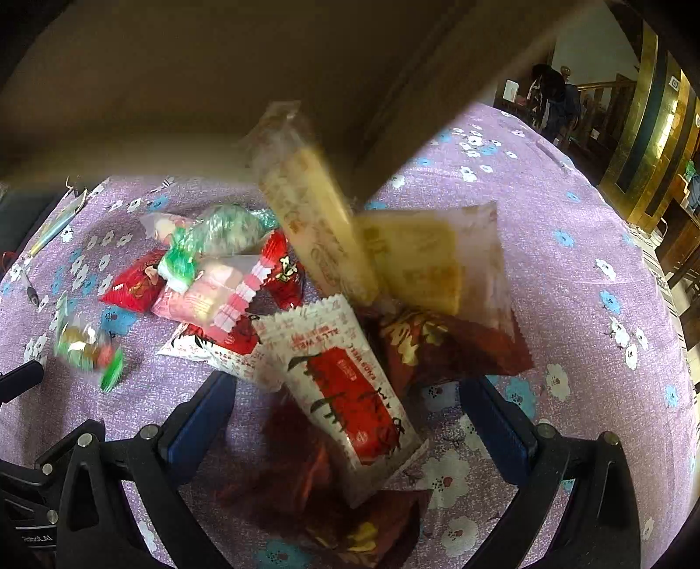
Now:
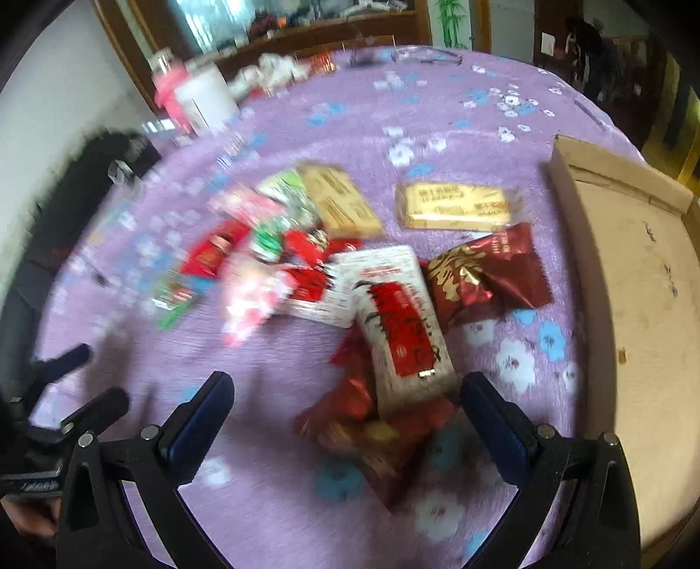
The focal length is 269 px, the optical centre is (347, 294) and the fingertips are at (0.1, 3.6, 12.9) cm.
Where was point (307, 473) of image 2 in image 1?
[242, 553]
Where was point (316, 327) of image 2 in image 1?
[244, 386]
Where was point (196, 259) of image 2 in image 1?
[122, 287]
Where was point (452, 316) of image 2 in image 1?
[410, 381]
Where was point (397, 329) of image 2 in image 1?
[351, 412]
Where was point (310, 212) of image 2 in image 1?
[248, 232]
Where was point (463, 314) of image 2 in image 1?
[423, 377]
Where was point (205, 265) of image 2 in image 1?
[131, 295]
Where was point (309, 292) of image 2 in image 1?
[233, 341]
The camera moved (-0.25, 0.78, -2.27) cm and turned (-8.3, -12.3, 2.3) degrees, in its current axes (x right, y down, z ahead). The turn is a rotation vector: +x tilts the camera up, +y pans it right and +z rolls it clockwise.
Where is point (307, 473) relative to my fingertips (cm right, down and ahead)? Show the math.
Same point in image 1: (242, 553)
Lens distortion: too large to triangulate
Depth by eye ≈ 10.7 cm
Right of the camera ≈ -1.9 cm
Down from the camera ≈ 8.6 cm
Offset = (right, down, depth) − fingertips = (-1.9, 8.6, 10.7) − (0.1, 3.6, 12.9) = (-2.0, 5.0, -2.2) cm
Between the fingers? no
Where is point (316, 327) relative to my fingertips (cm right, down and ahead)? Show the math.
Same point in image 1: (244, 386)
Lens distortion: too large to triangulate
Depth by eye ≈ 14.2 cm
Right of the camera = (x − centre x) × depth / focal length = (316 − 347) × 14.2 / 269 = -1.6 cm
Down from the camera = (y − centre y) × depth / focal length = (327 − 294) × 14.2 / 269 = 1.7 cm
Offset = (right, down, depth) − fingertips = (-1.6, 1.7, 14.2) − (0.1, 3.6, 12.9) = (-1.7, -1.9, 1.3) cm
Between the fingers? no
